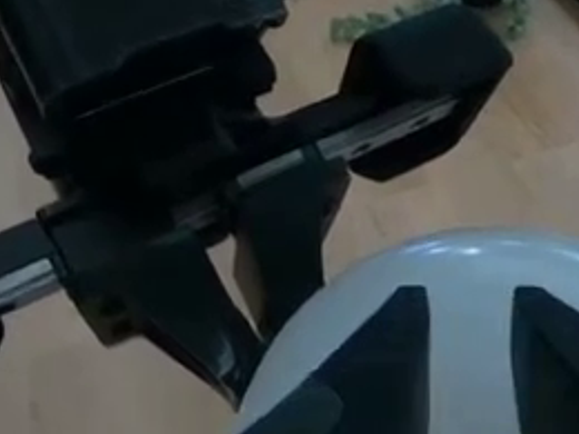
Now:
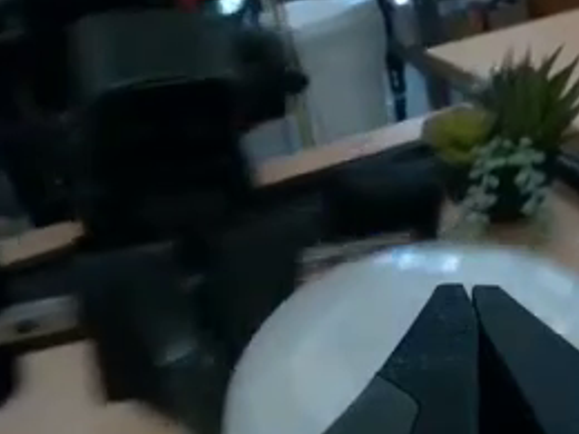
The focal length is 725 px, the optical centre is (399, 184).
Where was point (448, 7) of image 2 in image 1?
out of view
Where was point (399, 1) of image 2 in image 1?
out of view
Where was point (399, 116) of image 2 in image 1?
out of view
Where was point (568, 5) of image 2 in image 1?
out of view
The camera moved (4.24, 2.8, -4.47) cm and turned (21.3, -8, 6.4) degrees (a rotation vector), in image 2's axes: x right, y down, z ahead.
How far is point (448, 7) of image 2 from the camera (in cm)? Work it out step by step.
In image 1: out of view, so can't triangulate
Depth ≈ 242.2 cm
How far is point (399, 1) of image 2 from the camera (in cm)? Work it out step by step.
In image 1: out of view, so can't triangulate
Depth ≈ 257.8 cm
